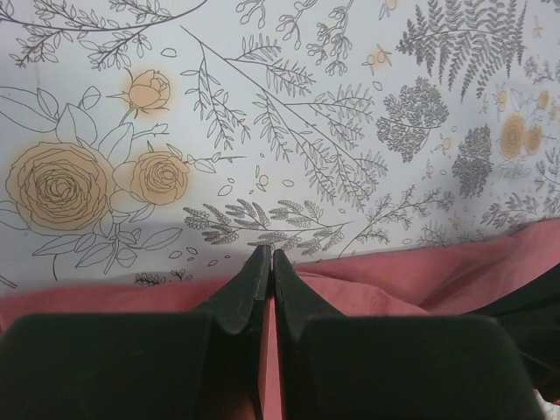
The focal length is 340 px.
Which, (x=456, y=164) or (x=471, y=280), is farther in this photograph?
(x=471, y=280)

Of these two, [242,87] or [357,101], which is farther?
[357,101]

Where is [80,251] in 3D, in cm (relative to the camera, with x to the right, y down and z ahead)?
(-8.7, 1.7, 15.4)

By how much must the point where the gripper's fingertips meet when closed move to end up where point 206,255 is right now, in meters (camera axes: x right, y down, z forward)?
(-0.034, 0.005, 0.036)

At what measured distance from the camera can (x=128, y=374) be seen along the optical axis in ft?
0.097

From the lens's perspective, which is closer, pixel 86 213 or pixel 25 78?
pixel 25 78

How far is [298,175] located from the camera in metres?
0.204

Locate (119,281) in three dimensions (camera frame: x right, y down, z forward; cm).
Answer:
(-7.4, 3.3, 16.5)

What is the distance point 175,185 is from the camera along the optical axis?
0.554ft

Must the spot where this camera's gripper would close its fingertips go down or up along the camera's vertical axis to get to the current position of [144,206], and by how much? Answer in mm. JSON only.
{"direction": "up", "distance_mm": 21}

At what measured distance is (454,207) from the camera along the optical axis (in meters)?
0.290

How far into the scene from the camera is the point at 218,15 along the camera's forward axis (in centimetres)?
16.2

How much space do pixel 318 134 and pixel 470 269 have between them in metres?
0.193

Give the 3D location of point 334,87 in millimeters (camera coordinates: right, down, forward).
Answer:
(37, -75, 204)

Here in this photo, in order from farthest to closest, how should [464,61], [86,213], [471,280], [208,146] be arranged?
[471,280] > [464,61] > [208,146] > [86,213]

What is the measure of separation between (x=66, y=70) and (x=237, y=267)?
124 millimetres

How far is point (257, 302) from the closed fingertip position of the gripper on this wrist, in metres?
0.063

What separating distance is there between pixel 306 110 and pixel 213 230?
0.087 m

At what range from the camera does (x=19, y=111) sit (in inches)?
5.23

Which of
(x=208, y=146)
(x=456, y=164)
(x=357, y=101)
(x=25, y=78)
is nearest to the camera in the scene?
(x=25, y=78)

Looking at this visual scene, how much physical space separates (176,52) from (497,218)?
0.323 metres

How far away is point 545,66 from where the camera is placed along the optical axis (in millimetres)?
317

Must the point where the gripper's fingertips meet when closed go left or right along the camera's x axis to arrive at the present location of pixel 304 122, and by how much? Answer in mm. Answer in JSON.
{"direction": "right", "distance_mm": 20}

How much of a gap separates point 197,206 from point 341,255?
109mm

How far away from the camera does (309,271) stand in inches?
8.56

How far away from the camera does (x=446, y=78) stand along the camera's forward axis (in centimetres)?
25.2

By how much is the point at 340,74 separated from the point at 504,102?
18.6 centimetres
